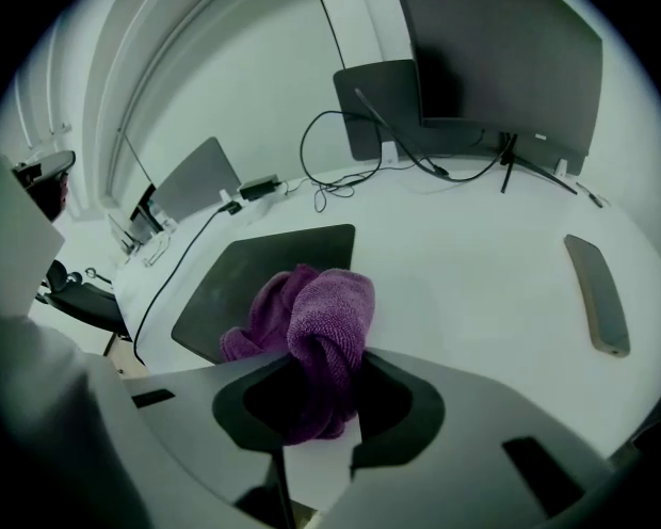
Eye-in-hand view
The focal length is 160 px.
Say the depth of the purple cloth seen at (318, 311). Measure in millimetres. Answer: Its depth is about 85 millimetres.
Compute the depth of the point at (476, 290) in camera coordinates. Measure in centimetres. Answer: Roughly 11.6 centimetres.
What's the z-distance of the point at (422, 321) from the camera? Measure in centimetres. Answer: About 11.6 centimetres from the camera.
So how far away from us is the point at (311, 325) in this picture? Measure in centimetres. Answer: It's roughly 8.1 centimetres from the lens.
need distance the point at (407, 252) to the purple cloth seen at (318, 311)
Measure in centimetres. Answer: Roughly 13.1 centimetres in a straight line.
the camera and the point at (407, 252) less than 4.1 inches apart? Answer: No.
